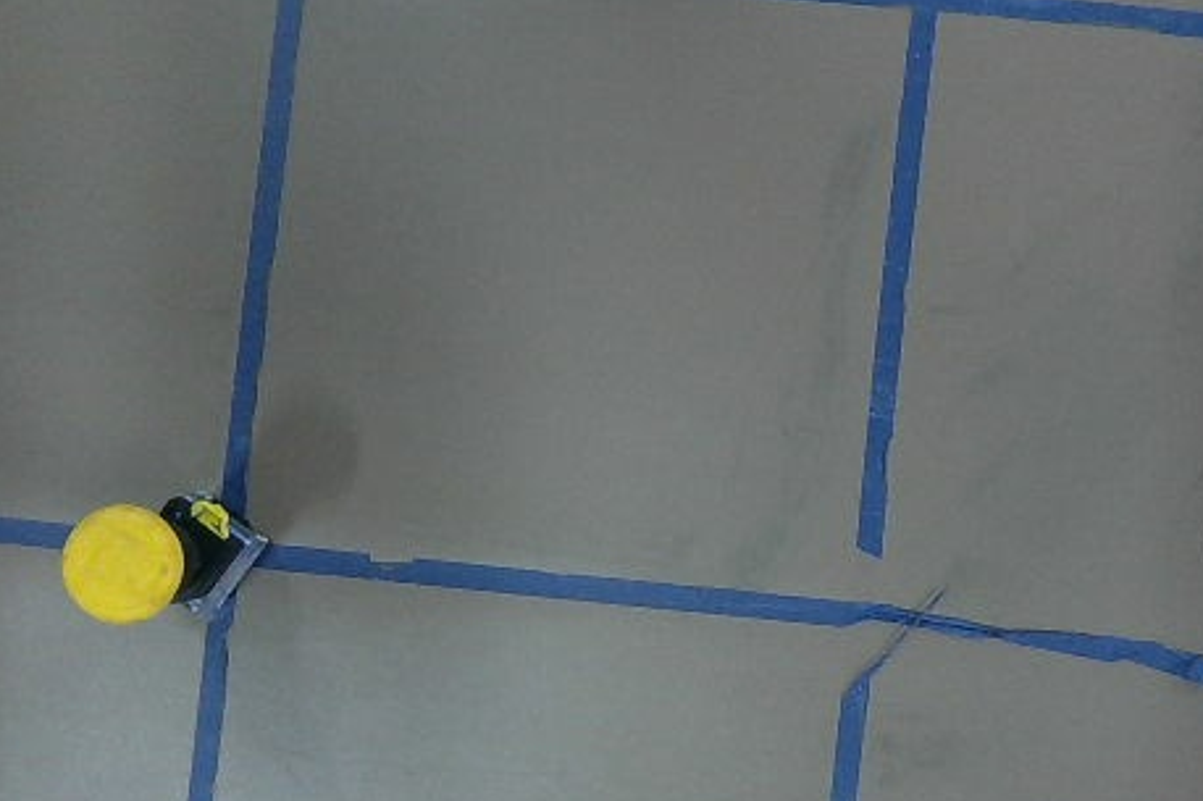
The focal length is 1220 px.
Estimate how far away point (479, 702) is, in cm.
46.4
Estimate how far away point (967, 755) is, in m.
0.463
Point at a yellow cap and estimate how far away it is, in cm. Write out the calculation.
Location: (124, 560)
Opposite edges: (124, 505), (124, 623)
Size in pixels = 623 - 505 = 118 px
Physical size ≈ 4.0 cm
Depth = focal length × physical size / size in pixels = 1220 × 4.0 / 118 = 41.4 cm
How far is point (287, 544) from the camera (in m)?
0.465
